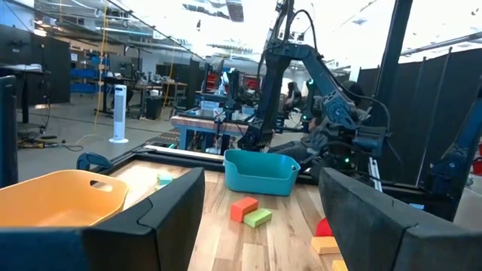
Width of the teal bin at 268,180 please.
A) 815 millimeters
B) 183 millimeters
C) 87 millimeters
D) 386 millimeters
B)
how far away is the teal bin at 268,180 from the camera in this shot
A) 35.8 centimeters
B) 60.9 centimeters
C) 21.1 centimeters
B)
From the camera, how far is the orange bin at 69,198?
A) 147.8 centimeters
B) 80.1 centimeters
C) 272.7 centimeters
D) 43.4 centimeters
D)
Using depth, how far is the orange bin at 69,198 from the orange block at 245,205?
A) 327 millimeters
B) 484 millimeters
A)
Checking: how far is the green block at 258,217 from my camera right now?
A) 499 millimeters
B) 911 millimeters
A)
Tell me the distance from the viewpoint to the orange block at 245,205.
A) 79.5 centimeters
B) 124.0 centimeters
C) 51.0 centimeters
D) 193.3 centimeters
C)
